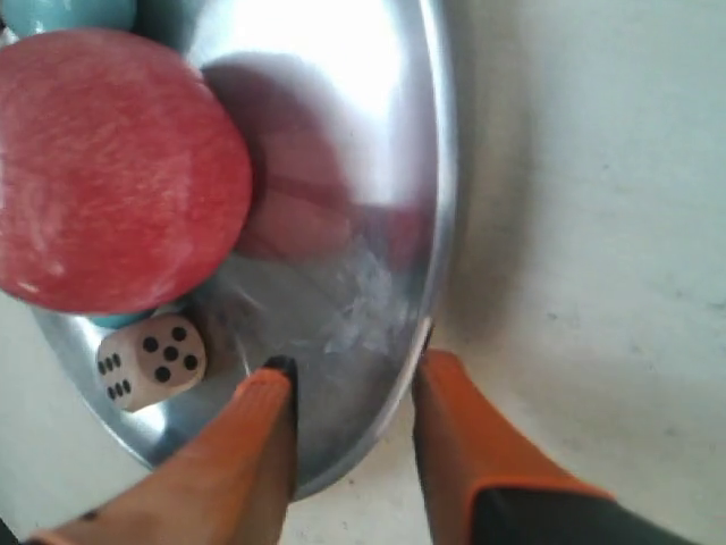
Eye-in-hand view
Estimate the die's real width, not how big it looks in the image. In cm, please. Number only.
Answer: 3.8
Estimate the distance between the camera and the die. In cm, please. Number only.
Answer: 19.2
